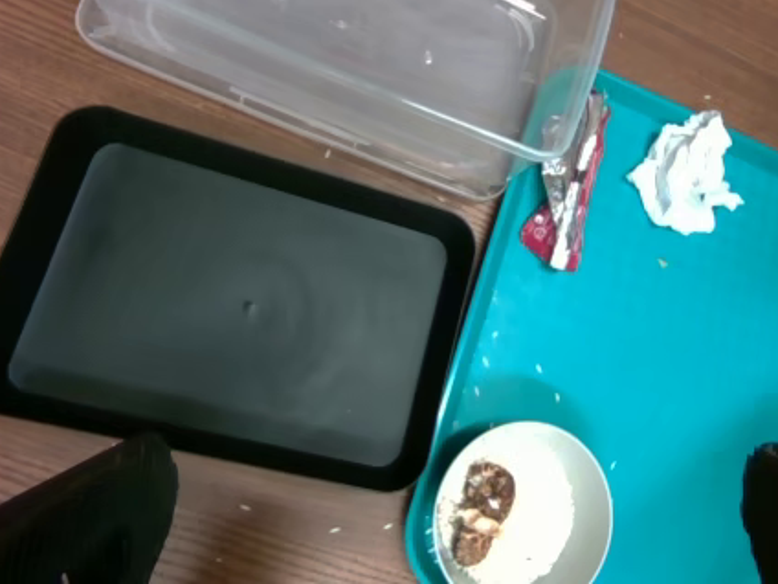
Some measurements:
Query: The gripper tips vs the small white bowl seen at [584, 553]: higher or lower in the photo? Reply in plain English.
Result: In the photo, the gripper tips appear higher than the small white bowl seen at [584, 553].
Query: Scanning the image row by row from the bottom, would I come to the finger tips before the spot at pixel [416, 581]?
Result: No.
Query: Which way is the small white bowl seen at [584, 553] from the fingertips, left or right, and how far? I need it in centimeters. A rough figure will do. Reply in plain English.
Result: Lining my fingers up with the small white bowl seen at [584, 553] takes a sideways move of 8 cm to the right.
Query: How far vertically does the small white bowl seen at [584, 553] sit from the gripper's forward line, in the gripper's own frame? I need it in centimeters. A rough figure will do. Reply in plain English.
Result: The vertical component of the small white bowl seen at [584, 553]'s offset from the gripper axis, in the wrist image, is 28 cm down.
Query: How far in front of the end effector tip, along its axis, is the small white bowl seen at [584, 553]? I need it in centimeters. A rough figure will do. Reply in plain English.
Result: To be level with the small white bowl seen at [584, 553], the gripper must still advance 20 cm.
